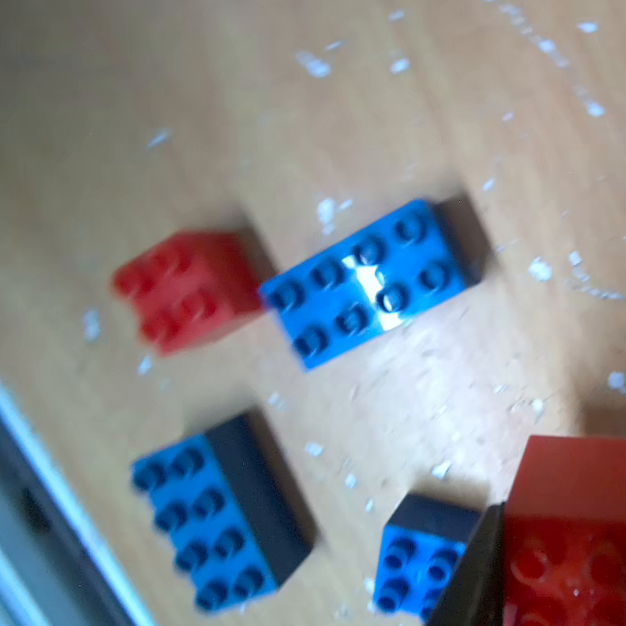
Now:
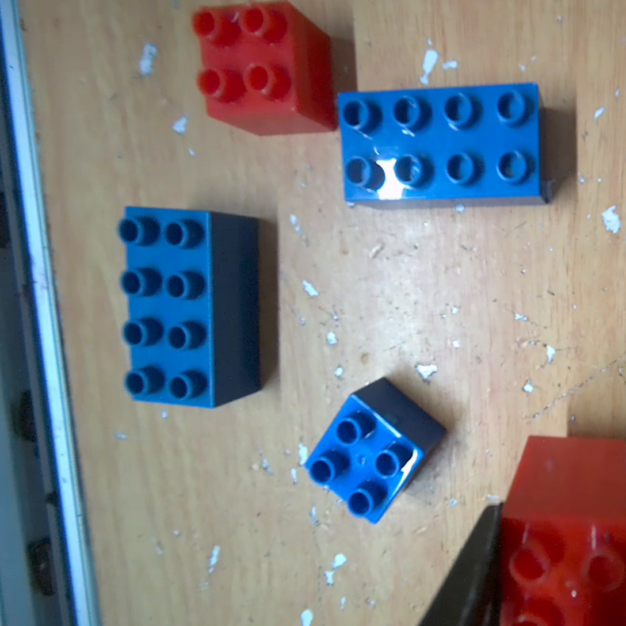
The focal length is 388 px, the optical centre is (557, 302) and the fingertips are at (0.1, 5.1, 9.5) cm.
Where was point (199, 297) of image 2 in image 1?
[224, 506]
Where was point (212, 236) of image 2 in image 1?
[213, 451]
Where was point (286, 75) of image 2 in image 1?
[209, 293]
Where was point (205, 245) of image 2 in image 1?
[209, 462]
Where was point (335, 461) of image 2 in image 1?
[396, 588]
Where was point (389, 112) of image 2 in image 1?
[309, 282]
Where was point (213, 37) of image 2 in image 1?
[137, 291]
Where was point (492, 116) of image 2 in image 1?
[395, 245]
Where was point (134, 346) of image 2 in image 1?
[190, 572]
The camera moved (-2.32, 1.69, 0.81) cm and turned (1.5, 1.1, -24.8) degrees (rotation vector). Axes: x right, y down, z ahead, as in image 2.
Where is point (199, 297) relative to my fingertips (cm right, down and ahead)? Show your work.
In image 1: (224, 506)
Lens distortion: small, but non-square pixels can throw off triangulation
Depth by eye ≈ 13.1 cm
Right of the camera = (x - centre x) · depth / focal length = (199 - 557) · 13.1 / 388 = -12.1 cm
Down from the camera = (y - centre y) · depth / focal length = (297 - 302) · 13.1 / 388 = -0.2 cm
Offset = (right, down, depth) - fingertips = (-12.1, -0.2, 13.1) - (0.1, 5.1, 9.5) = (-12.2, -5.3, 3.6) cm
Between the fingers? no
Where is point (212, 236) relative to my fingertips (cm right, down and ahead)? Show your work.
In image 1: (213, 451)
Lens distortion: small, but non-square pixels can throw off triangulation
Depth by eye ≈ 12.9 cm
Right of the camera ≈ -11.6 cm
Down from the camera ≈ -2.1 cm
Offset = (right, down, depth) - fingertips = (-11.6, -2.1, 12.9) - (0.1, 5.1, 9.5) = (-11.7, -7.2, 3.4) cm
Between the fingers? no
